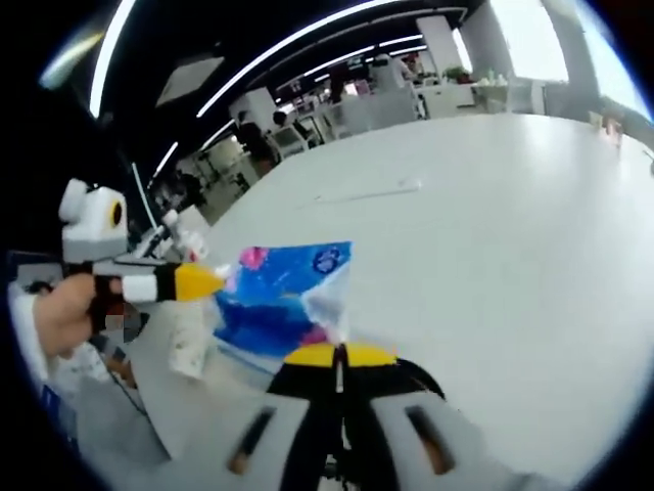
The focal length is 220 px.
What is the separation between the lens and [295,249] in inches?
7.04

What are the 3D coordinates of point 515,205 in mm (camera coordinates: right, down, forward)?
(265, -64, 229)

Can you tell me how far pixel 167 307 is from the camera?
1.427 ft

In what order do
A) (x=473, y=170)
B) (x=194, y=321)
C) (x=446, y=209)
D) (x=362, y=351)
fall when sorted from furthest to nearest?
1. (x=473, y=170)
2. (x=446, y=209)
3. (x=194, y=321)
4. (x=362, y=351)

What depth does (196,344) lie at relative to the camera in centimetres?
23.2

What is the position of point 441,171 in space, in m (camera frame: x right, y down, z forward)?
(0.212, -0.155, 0.373)

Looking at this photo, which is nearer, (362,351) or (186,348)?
(362,351)

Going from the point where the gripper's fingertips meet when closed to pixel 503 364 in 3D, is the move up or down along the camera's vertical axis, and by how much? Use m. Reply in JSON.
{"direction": "down", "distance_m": 0.042}

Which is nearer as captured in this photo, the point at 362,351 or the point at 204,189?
the point at 362,351

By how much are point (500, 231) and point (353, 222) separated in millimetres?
233

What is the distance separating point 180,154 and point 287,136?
155.90 inches

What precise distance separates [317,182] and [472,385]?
0.572 meters

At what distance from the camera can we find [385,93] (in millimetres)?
962

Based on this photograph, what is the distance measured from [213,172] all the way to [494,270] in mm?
6086

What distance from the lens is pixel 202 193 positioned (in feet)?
15.927

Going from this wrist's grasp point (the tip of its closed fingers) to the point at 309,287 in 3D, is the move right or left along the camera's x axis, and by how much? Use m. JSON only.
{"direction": "left", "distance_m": 0.030}

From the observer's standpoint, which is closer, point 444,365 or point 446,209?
point 444,365

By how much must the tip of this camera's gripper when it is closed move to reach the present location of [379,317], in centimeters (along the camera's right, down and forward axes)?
(3.4, 1.6, 8.3)

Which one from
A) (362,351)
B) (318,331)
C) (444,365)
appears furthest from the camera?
(444,365)

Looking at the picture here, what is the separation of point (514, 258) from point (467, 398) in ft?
0.524

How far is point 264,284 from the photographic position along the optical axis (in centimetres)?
16.8

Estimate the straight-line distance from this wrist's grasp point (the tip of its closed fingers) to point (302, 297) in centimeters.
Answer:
4.1

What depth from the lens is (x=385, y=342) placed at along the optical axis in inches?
7.36

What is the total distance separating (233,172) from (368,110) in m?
4.133

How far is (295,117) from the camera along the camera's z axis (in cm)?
304.2

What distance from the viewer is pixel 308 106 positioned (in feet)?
9.874

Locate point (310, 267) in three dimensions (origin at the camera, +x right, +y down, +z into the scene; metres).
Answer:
(-0.019, 0.014, 0.159)
